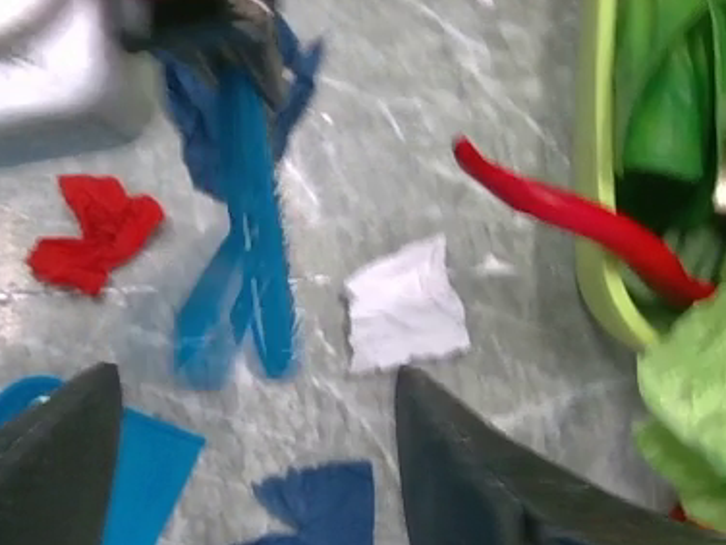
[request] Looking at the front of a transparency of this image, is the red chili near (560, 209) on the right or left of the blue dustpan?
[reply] right
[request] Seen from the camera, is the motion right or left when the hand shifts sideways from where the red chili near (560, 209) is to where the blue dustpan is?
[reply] left
